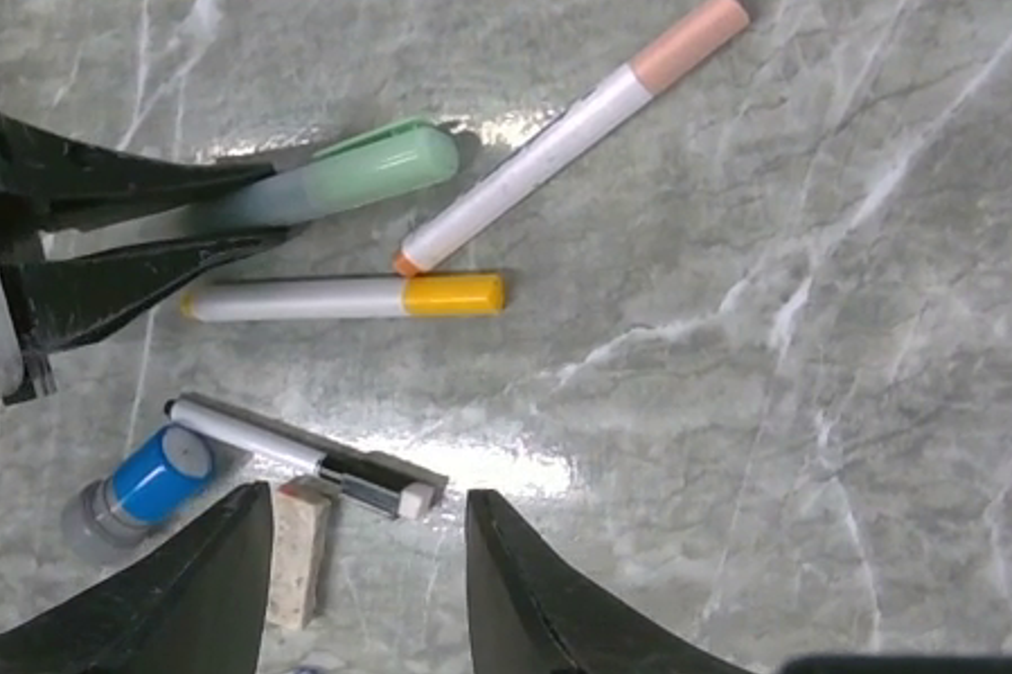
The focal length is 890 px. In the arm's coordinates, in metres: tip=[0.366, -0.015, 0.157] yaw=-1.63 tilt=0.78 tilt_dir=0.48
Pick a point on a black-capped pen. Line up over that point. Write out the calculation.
Black-capped pen: at (278, 442)
Where the gripper would land: (596, 361)
Gap right in the image ≈ -0.114 m
Gap up in the image ≈ -0.039 m
Image right, in the arm's axes = (cos(yaw), sin(yaw)) = (cos(-1.63), sin(-1.63)) = (-0.059, -0.998)
Image up, in the arm's axes = (-sin(yaw), cos(yaw)) = (0.998, -0.059)
Move = gap right * image right + gap up * image up = -0.114 * (-0.059, -0.998) + (-0.039) * (0.998, -0.059) = (-0.032, 0.116) m
Goal = tip + move = (0.366, -0.015) + (-0.032, 0.116) = (0.334, 0.101) m
Distance to move = sqrt((-0.032)^2 + 0.116^2) = 0.120 m
Lined up to begin with (within 0.02 m)? 0.120 >= 0.02, so no
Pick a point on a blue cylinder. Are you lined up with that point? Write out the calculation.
Blue cylinder: at (149, 485)
Where the gripper would land: (596, 361)
Gap right in the image ≈ -0.158 m
Gap up in the image ≈ -0.055 m
Image right, in the arm's axes = (cos(yaw), sin(yaw)) = (cos(-1.63), sin(-1.63)) = (-0.059, -0.998)
Image up, in the arm's axes = (-sin(yaw), cos(yaw)) = (0.998, -0.059)
Move = gap right * image right + gap up * image up = -0.158 * (-0.059, -0.998) + (-0.055) * (0.998, -0.059) = (-0.046, 0.161) m
Goal = tip + move = (0.366, -0.015) + (-0.046, 0.161) = (0.320, 0.146) m
Distance to move = sqrt((-0.046)^2 + 0.161^2) = 0.167 m
Lined up (within 0.02 m)? 0.167 >= 0.02, so no
